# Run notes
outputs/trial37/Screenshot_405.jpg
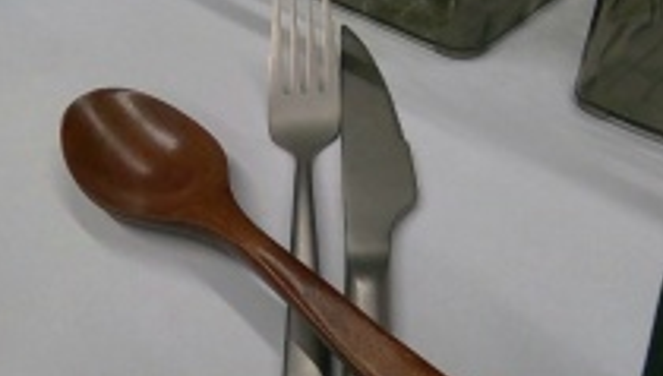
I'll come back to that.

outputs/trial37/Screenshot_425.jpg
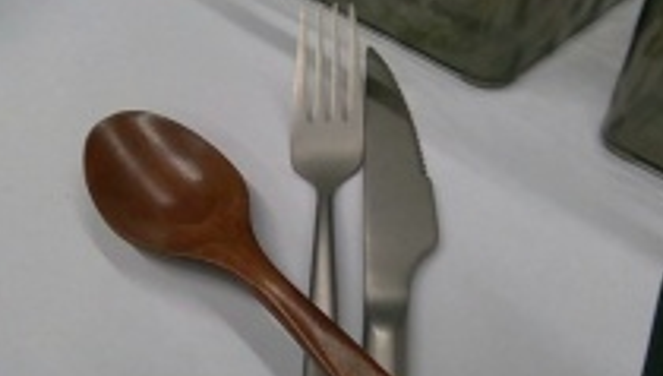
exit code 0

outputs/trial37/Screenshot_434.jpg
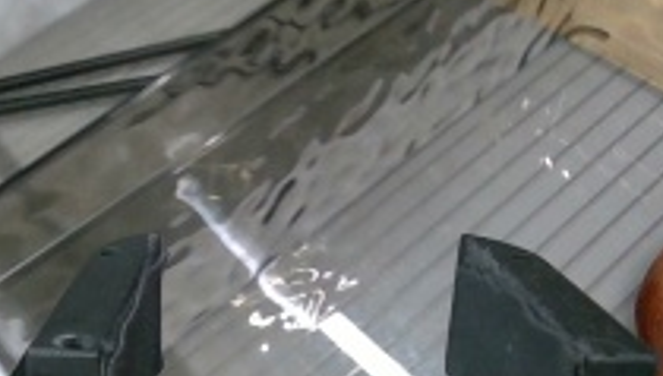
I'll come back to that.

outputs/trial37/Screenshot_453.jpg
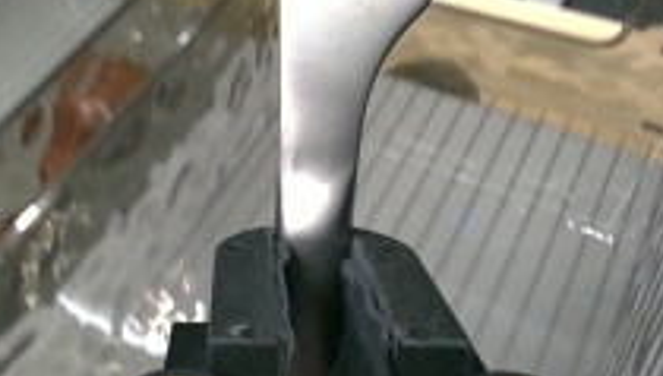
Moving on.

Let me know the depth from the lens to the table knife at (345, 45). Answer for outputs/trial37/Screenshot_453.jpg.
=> 87 millimeters
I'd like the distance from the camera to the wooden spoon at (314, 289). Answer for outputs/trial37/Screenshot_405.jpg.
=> 157 millimeters
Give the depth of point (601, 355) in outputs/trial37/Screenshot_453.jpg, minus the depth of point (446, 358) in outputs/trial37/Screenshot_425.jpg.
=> 58 millimeters
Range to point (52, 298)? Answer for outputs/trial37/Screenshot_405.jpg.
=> 176 millimeters
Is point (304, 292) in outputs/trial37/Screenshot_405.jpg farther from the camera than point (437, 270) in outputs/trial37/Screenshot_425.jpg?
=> no
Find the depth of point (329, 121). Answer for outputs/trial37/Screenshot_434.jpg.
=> 223 millimeters
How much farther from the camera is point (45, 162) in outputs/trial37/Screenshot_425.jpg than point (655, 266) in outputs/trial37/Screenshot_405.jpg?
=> 49 millimeters
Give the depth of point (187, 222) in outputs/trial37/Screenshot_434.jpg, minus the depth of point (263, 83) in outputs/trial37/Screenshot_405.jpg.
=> -36 millimeters
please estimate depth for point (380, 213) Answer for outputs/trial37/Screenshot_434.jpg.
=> 255 millimeters
